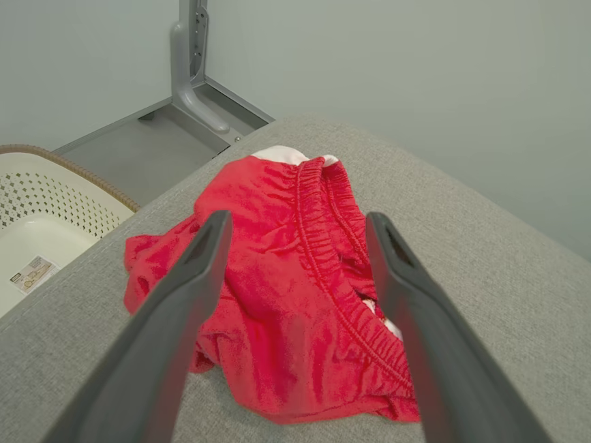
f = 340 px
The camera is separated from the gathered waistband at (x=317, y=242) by 19.6 centimetres.
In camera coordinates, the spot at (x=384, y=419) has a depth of 19.2 centimetres.
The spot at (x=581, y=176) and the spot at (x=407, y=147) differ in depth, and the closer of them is the spot at (x=581, y=176).
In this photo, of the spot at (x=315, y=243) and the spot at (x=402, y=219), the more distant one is the spot at (x=402, y=219).
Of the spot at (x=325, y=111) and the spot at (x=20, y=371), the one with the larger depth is the spot at (x=325, y=111).
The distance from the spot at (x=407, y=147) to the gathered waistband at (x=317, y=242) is 54.6 centimetres.
